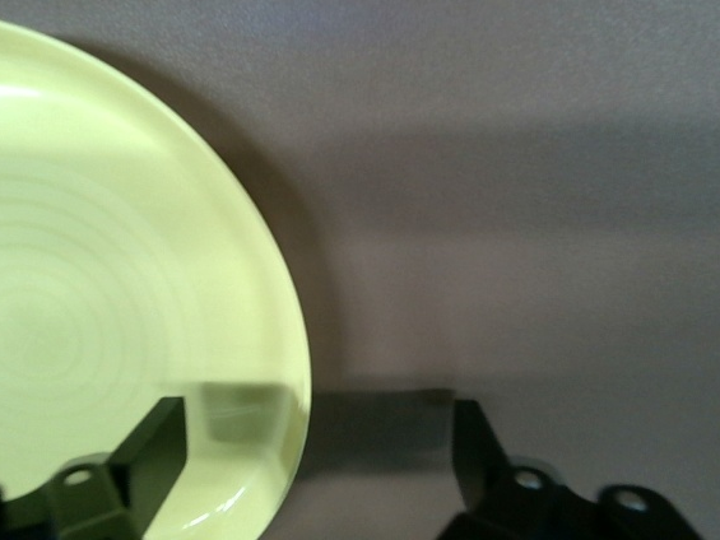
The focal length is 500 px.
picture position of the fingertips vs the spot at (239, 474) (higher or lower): higher
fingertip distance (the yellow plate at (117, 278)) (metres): 0.079
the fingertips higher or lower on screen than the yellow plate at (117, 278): lower
